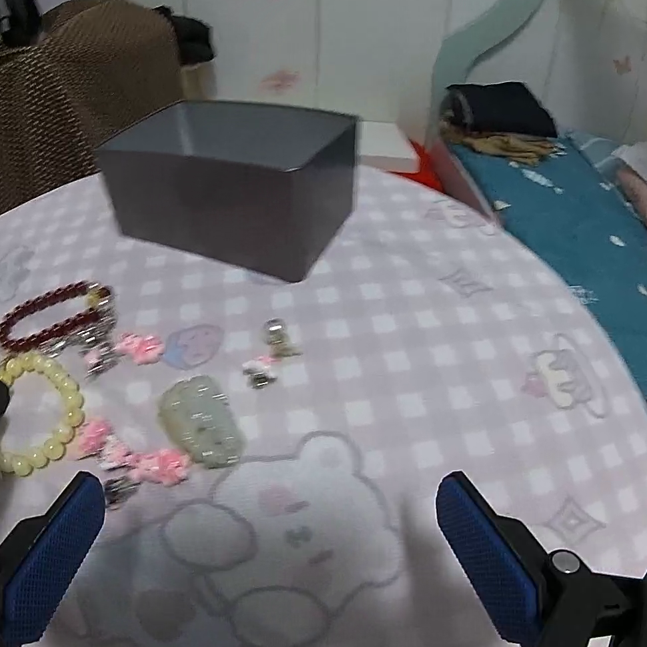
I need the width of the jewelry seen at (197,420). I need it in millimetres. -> 29 millimetres
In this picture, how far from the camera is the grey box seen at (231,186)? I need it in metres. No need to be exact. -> 0.19 metres
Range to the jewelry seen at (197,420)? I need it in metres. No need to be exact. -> 0.17 metres
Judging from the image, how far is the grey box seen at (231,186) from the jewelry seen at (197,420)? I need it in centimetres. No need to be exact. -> 11 centimetres
